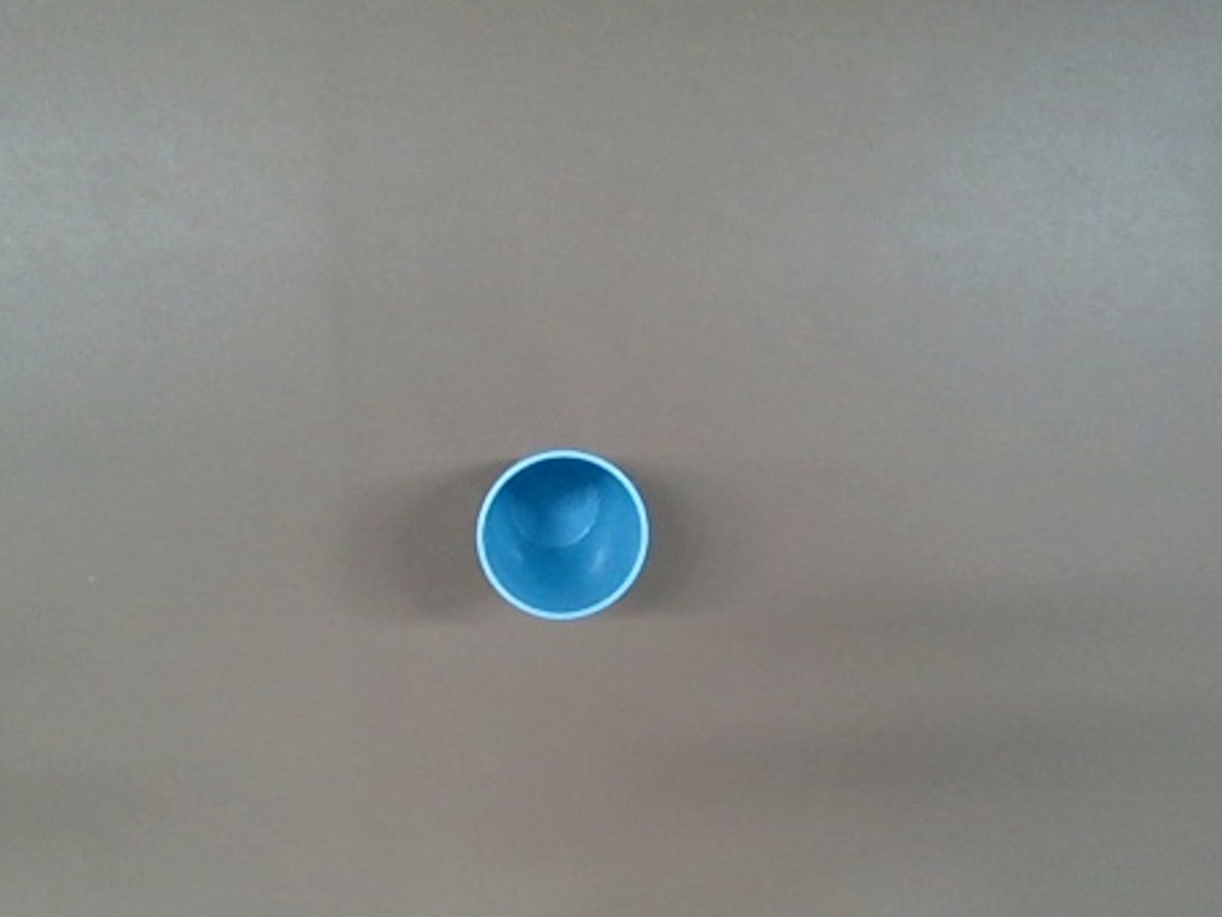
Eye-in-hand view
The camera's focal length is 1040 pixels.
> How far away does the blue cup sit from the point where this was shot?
0.582 m
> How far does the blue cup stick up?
0.086 m
